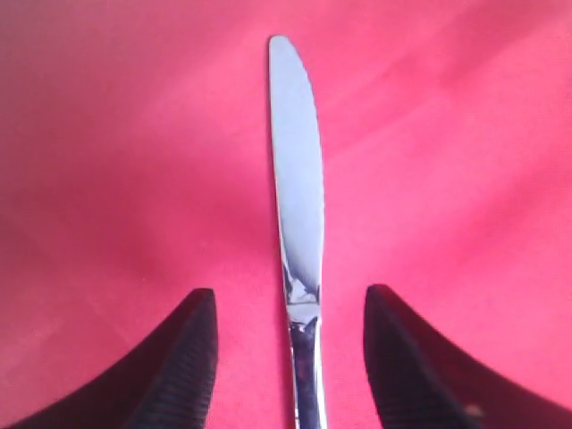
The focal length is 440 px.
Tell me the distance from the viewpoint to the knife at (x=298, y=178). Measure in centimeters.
15.7
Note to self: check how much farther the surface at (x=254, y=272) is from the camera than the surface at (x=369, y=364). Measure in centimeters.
3.7
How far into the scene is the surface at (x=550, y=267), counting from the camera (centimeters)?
15.6
